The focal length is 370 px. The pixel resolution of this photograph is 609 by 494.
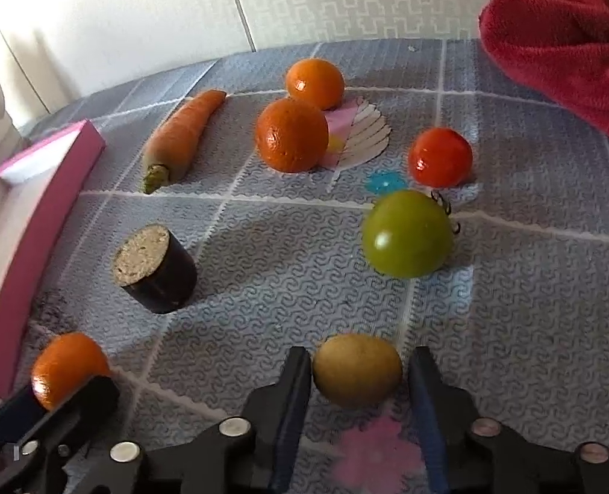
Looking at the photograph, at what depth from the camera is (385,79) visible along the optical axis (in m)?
0.234

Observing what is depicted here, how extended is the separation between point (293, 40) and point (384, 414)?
0.320 m

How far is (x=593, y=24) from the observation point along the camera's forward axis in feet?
0.440

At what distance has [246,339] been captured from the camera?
149mm

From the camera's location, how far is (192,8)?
0.972 ft

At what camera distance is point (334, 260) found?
15.8cm

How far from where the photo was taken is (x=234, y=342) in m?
0.149

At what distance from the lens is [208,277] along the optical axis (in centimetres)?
17.3

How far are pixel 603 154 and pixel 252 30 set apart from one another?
1.015ft

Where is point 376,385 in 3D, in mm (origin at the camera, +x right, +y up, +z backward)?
(22, -44, -109)

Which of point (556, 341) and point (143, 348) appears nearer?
point (556, 341)

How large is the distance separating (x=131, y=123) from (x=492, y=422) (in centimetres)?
34.2

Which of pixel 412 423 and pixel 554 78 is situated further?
pixel 554 78

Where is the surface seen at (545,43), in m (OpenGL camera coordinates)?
(0.124, 0.113, -0.146)

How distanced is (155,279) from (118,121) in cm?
24.1

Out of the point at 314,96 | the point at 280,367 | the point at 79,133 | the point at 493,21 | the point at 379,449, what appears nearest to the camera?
the point at 379,449

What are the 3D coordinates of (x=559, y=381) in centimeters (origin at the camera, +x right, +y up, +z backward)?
(8.9, -4.8, -10.3)

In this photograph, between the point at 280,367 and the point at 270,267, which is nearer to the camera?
the point at 280,367

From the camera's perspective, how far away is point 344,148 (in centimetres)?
19.9

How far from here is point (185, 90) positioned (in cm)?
30.1

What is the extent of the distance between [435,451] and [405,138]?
0.164m

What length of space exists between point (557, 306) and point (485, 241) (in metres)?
0.042

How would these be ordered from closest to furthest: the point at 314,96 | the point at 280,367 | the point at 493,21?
1. the point at 280,367
2. the point at 493,21
3. the point at 314,96
